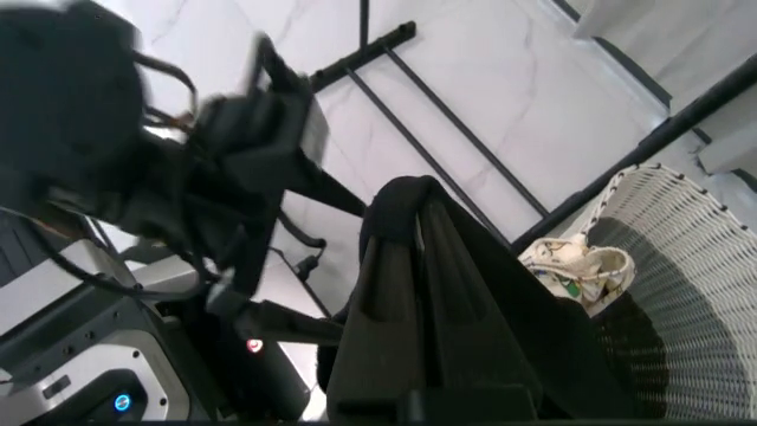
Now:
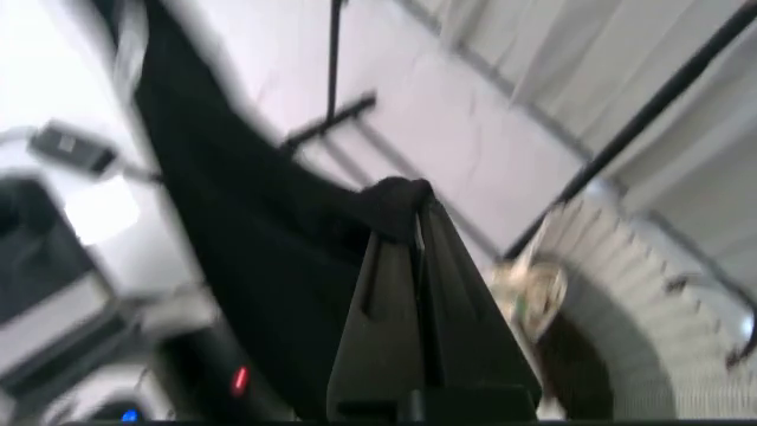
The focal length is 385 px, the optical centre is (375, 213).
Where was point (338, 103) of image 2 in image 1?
[373, 36]
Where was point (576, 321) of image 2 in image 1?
[632, 294]
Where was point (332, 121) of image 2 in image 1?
[365, 55]
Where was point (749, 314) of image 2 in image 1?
out of view
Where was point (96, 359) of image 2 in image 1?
[93, 328]
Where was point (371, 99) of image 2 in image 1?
[410, 31]
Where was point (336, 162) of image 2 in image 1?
[368, 104]
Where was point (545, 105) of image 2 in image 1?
[616, 40]
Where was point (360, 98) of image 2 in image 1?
[397, 30]
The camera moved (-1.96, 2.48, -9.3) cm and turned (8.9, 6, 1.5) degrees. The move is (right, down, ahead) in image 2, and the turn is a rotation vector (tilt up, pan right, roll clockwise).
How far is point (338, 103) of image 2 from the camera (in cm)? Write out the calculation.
Match in image 1: (373, 36)
Lens distortion: small
Corrected for the turn = (373, 36) rotated by (-8.9, -6, -1.5) degrees = (330, 104)
Disparity in x = 330 - 338 = -8 px, too small to triangulate
Depth by eye ≈ 138.1 cm
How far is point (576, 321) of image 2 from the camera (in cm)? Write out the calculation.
Match in image 1: (632, 294)
Lens distortion: small
Corrected for the turn = (632, 294) rotated by (-8.9, -6, -1.5) degrees = (589, 346)
Disparity in y = 346 - 321 = 25 px
Pixels from centre = 346 - 213 = 133 px
Depth = (focal length × move down - pixels from centre × move ahead) / disparity = (385 × 2.48 - 133 × (-9.3)) / 25 = (954.8 - (-1236.9)) / 25 = 2191.7 / 25 = 87.7 cm
